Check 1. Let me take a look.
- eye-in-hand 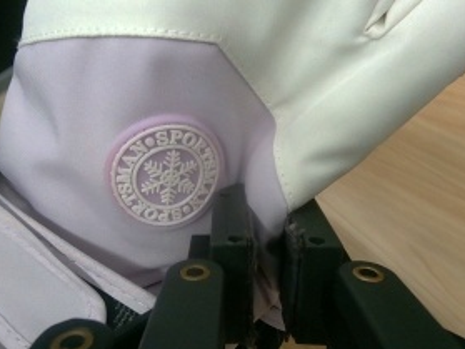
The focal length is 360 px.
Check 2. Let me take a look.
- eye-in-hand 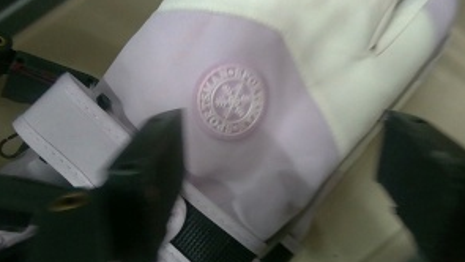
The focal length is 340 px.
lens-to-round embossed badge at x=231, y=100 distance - 13 cm
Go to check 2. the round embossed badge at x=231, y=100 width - 3 cm
